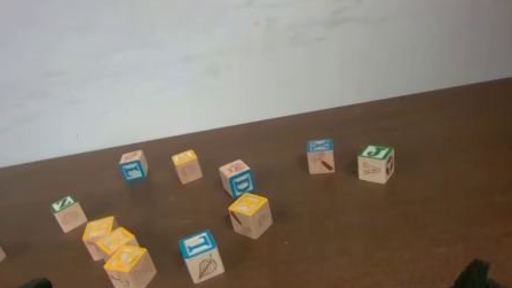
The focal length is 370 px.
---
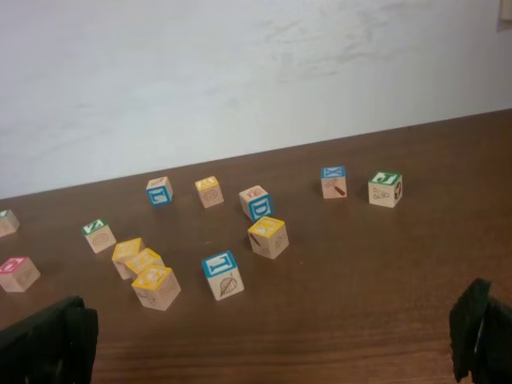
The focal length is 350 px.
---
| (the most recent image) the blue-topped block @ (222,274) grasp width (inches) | 1.2 |
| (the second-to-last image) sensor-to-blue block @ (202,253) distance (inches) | 12.9 |
